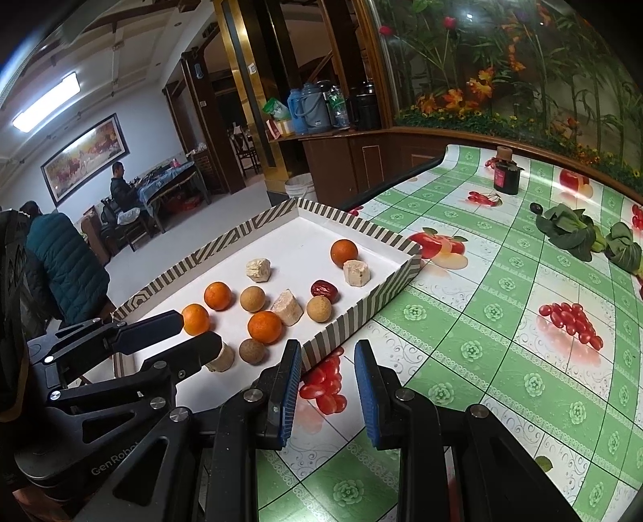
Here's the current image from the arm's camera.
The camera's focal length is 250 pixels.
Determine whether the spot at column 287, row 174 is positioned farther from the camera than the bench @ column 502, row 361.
yes

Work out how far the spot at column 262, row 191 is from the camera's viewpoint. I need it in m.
3.11 meters.

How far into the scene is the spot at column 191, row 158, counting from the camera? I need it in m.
The spot at column 191, row 158 sits about 3.44 meters away.

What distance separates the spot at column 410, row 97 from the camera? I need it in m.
Depth: 1.05 meters.

